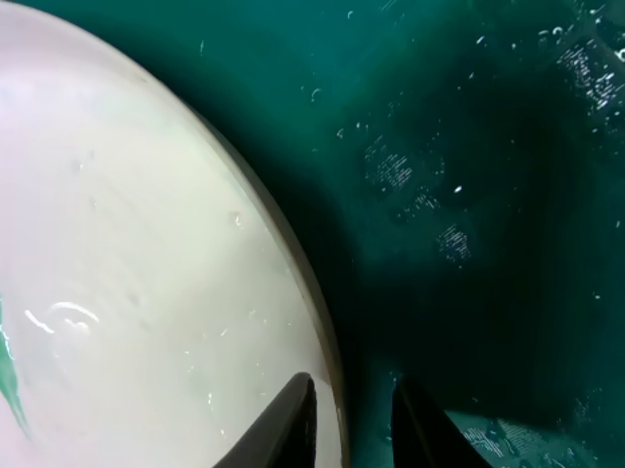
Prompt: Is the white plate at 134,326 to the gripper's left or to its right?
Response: Left

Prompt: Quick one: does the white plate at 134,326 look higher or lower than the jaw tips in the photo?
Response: Higher

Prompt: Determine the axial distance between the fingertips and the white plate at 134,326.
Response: 1.1 in

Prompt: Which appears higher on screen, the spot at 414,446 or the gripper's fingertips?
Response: The gripper's fingertips

